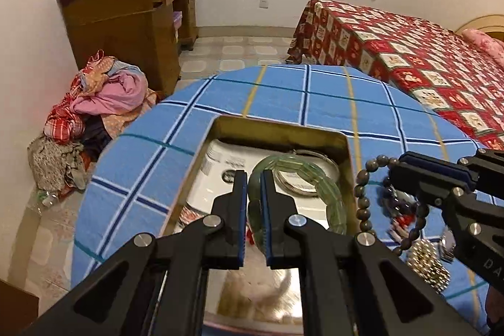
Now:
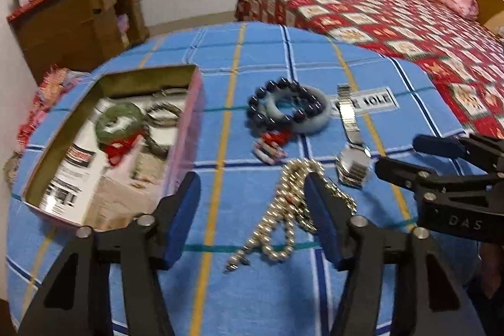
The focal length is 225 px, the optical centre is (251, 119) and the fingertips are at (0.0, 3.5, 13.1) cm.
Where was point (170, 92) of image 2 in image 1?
[300, 152]
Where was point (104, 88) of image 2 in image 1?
[218, 129]
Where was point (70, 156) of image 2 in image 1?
[183, 219]
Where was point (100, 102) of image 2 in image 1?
[210, 145]
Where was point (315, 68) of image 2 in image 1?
[420, 143]
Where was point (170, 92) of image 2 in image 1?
[301, 153]
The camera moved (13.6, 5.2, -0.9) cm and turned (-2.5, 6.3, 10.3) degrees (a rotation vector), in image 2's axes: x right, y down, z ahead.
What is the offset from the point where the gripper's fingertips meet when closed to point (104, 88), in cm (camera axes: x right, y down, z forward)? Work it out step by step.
In image 1: (218, 129)
Lens distortion: too large to triangulate
Estimated depth ~ 25.5 cm
Right of the camera ~ -19.9 cm
Down from the camera ~ -4.2 cm
From the fingertips = (right, down, depth) - fingertips = (-19.9, -4.2, 25.5) - (0.0, 3.5, 13.1) = (-19.9, -7.7, 12.4) cm
Between the fingers? no
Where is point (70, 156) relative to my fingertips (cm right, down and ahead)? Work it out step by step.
In image 1: (183, 219)
Lens distortion: too large to triangulate
Estimated depth ~ 18.7 cm
Right of the camera ~ -20.1 cm
Down from the camera ~ 4.2 cm
From the fingertips = (right, down, depth) - fingertips = (-20.1, 4.2, 18.7) - (0.0, 3.5, 13.1) = (-20.1, 0.7, 5.6) cm
Between the fingers? no
